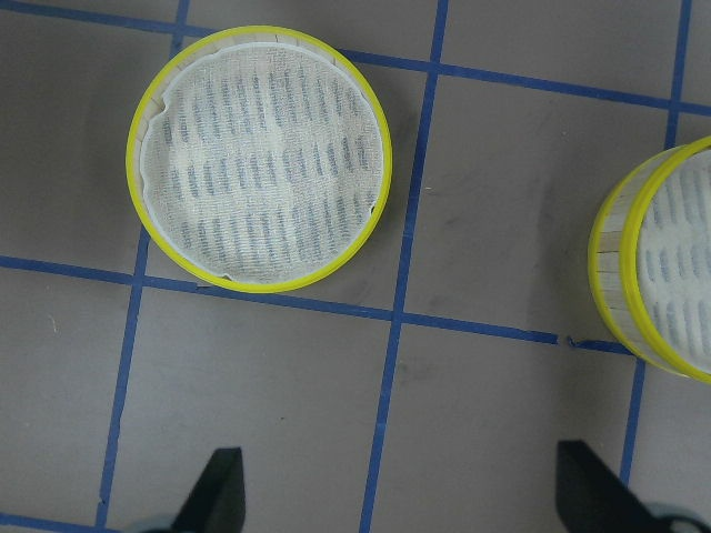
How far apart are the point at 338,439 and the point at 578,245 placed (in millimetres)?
292

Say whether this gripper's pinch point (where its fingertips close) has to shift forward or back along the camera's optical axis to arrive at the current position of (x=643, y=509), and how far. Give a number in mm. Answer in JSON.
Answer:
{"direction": "back", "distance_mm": 47}

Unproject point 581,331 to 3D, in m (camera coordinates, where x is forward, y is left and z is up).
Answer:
(0.488, -0.209, -0.065)

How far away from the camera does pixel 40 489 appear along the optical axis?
1.550ft

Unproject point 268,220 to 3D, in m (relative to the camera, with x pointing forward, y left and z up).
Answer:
(0.454, 0.083, 0.038)

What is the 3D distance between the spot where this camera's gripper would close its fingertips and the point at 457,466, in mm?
358

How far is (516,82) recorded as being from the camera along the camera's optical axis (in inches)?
19.18

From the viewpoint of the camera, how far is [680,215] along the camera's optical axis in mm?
468

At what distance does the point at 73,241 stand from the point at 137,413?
170mm

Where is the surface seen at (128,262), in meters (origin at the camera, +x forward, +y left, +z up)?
(0.476, 0.217, 0.000)

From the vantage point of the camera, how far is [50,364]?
474mm

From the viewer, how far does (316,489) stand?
47.9 centimetres

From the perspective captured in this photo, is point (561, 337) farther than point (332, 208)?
Yes

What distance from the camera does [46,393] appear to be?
1.554 feet

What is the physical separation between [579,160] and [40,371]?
543 millimetres

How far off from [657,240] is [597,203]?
0.062m

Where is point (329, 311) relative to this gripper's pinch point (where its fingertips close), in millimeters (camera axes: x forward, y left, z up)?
(320, 41, 15)

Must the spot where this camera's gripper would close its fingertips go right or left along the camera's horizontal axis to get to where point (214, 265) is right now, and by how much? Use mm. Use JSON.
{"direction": "left", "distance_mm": 138}

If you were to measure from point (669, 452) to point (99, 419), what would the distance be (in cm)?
53.9

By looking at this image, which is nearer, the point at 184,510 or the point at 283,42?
the point at 184,510

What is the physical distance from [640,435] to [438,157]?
0.329 m

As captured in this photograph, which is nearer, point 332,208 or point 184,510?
point 184,510

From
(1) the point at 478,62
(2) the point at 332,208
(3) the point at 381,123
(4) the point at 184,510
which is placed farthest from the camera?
(1) the point at 478,62

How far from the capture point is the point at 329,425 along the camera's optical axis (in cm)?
48.0

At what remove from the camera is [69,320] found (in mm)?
475

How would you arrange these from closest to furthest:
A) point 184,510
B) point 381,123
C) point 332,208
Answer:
point 184,510 < point 381,123 < point 332,208

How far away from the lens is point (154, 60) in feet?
1.569
